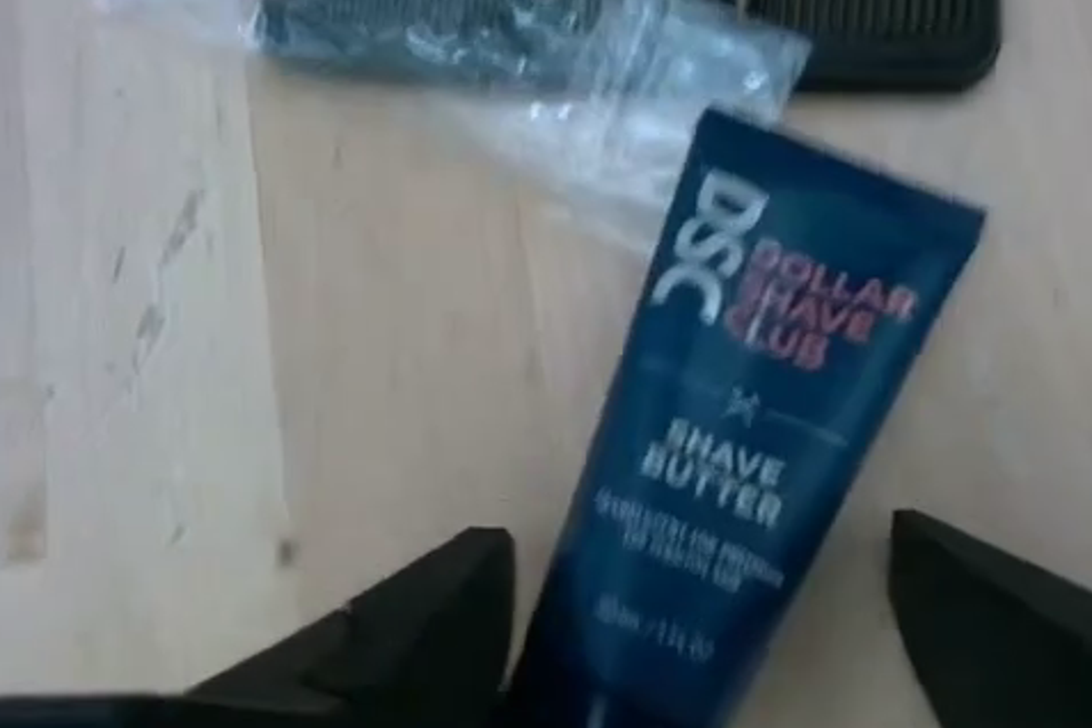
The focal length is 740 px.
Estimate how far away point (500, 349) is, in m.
0.125
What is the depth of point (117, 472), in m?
0.133
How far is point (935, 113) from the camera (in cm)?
11.9
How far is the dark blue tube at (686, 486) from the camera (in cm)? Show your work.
Actual size ≈ 3.1 cm
Opposite edges: (589, 453), (825, 534)
Apparent size = √((825 − 589)² + (534 − 453)²) = 250 px
Depth = focal length × actual size ÷ apparent size = 740 × 3.1 ÷ 250 = 9.2 cm
